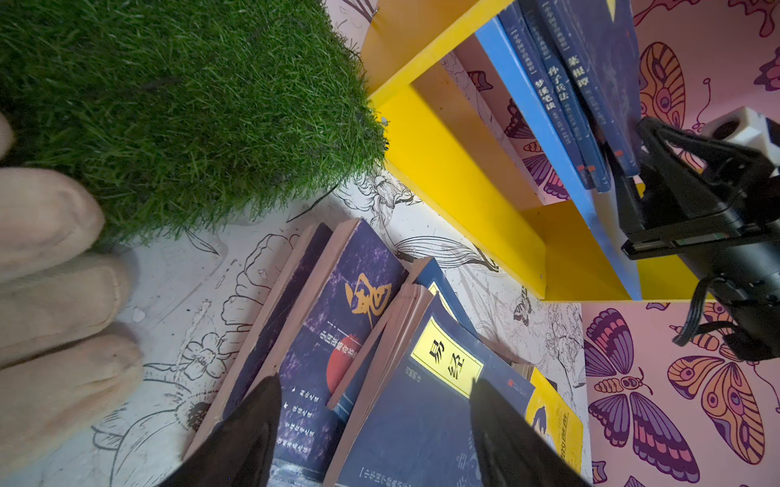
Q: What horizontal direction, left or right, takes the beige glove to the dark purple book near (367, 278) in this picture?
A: right
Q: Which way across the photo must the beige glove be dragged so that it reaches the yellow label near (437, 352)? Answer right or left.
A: right
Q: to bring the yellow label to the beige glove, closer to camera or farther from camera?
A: closer
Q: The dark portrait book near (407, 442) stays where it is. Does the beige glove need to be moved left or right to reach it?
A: right
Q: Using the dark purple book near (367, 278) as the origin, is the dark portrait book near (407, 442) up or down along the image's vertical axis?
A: down
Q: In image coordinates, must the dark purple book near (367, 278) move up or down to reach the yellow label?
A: down
